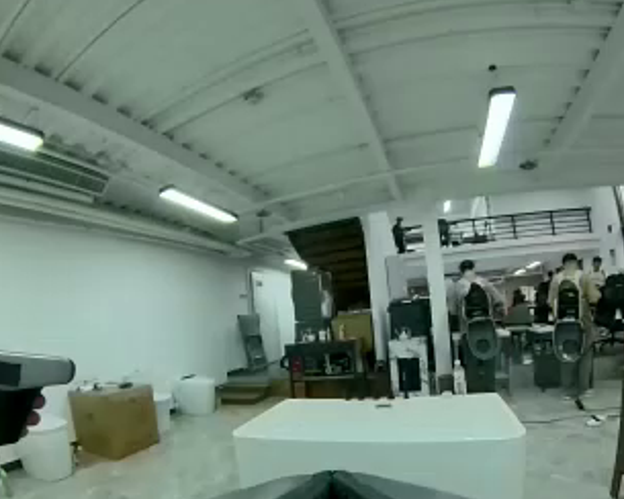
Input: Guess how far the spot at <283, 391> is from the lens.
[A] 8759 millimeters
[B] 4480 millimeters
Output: B
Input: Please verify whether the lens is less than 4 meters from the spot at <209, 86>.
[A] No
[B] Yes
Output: B
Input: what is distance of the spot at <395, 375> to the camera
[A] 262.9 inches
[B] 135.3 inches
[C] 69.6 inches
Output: B
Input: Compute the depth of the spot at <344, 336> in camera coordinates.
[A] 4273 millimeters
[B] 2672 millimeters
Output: A
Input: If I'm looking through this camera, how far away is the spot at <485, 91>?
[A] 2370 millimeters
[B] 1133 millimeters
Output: A
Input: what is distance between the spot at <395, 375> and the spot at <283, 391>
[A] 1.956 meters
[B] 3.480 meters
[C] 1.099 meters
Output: A
